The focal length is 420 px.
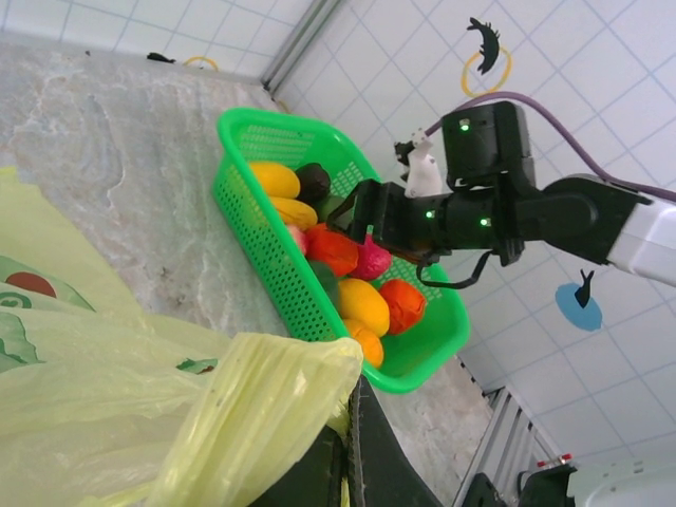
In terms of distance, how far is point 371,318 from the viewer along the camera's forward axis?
0.50 metres

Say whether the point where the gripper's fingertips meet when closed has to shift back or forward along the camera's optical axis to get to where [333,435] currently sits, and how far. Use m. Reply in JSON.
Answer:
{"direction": "back", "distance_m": 0.028}

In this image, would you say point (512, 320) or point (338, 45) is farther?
point (338, 45)

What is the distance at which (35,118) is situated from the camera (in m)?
0.41

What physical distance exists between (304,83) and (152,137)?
0.40 metres

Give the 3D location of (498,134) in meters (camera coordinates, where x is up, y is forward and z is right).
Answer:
(0.101, 0.343, 0.134)

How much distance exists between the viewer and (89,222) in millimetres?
391

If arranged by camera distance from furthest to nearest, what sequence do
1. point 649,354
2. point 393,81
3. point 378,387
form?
point 393,81, point 649,354, point 378,387

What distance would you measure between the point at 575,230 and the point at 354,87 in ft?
1.82

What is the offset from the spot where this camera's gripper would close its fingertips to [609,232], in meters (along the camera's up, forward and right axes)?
(0.050, 0.207, 0.200)

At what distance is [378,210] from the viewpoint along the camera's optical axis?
0.42 meters

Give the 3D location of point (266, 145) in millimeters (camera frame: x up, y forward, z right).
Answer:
(147, 553, -94)

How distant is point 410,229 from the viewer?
1.361ft

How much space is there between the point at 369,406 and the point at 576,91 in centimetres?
66.3

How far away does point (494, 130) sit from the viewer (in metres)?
0.34

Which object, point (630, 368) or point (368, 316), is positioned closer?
point (368, 316)

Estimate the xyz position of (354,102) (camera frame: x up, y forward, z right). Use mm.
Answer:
(283, 767, 33)

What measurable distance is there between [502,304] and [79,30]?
2.427ft

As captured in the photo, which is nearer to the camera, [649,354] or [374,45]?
[649,354]

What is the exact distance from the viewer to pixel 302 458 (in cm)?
6.1

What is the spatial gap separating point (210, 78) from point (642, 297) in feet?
2.44

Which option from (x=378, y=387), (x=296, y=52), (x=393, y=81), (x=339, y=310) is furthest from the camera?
(x=296, y=52)

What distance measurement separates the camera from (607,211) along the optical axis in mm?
302

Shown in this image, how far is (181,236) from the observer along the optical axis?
0.45 meters

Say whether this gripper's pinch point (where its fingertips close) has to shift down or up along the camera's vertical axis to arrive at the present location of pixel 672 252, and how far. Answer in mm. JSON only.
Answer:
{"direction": "up", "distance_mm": 35}

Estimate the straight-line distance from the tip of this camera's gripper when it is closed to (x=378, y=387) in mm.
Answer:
305

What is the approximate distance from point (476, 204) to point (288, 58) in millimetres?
585
